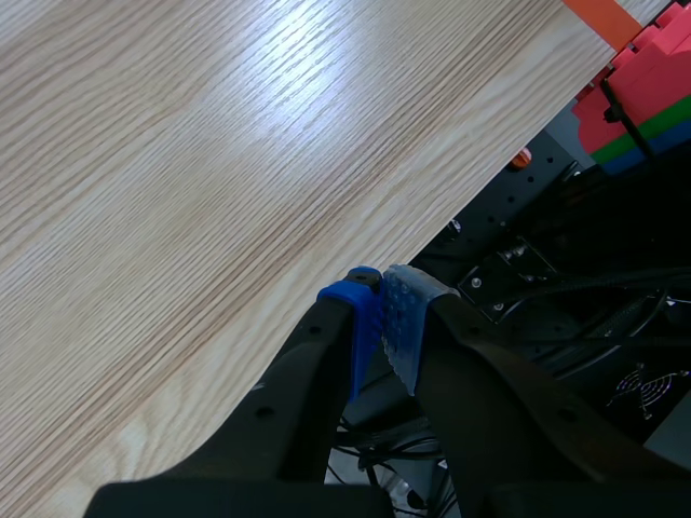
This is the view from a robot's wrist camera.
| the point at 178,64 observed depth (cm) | 20 |
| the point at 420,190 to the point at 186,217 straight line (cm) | 11 |
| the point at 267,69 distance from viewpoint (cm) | 20 |
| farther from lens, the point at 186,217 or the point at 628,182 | point at 628,182 |
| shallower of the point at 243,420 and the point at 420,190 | point at 243,420 |
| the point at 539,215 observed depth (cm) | 37 |
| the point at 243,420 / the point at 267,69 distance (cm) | 18 |
